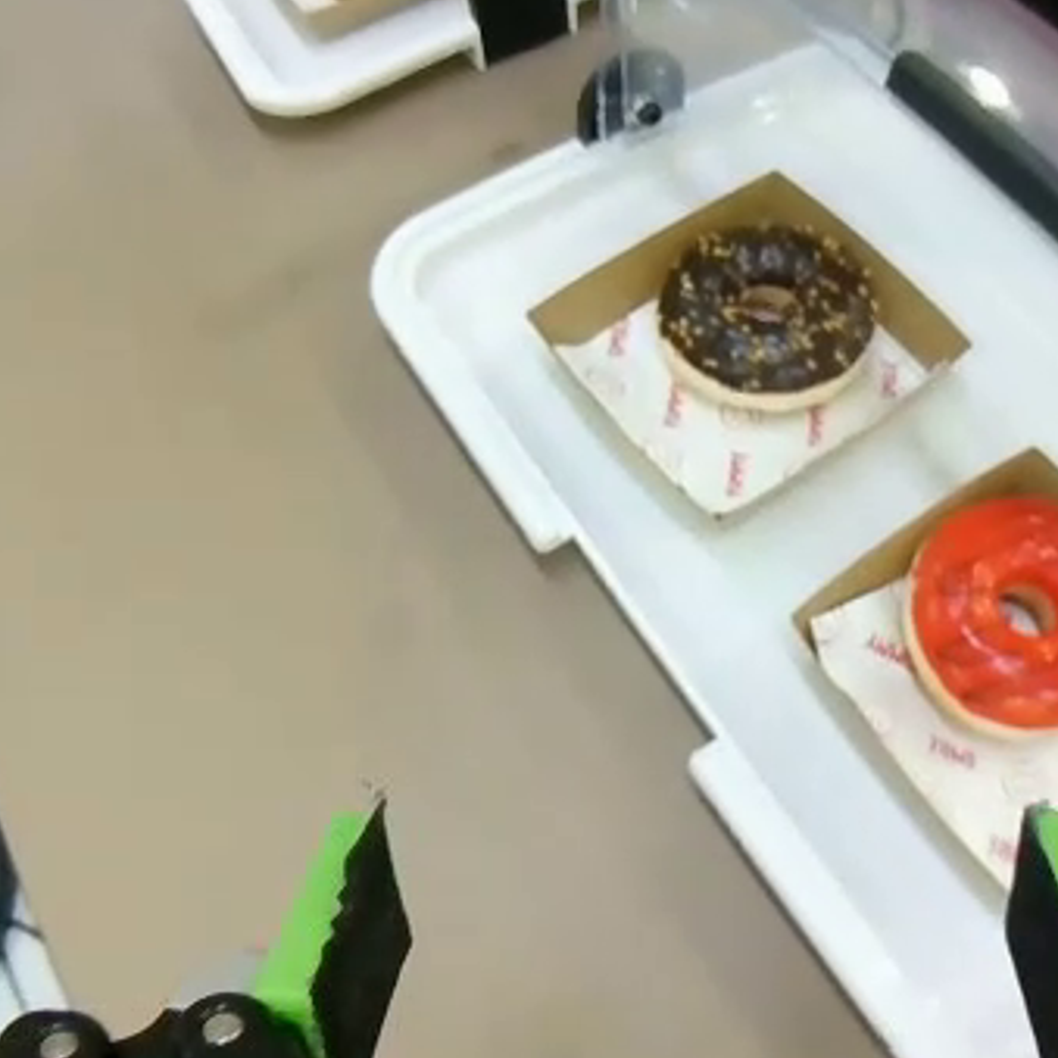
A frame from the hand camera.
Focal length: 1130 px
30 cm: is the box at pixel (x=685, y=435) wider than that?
No
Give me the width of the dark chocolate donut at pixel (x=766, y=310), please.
9.2 cm
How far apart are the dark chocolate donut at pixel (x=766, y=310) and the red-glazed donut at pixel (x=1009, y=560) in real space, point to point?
15.0 cm
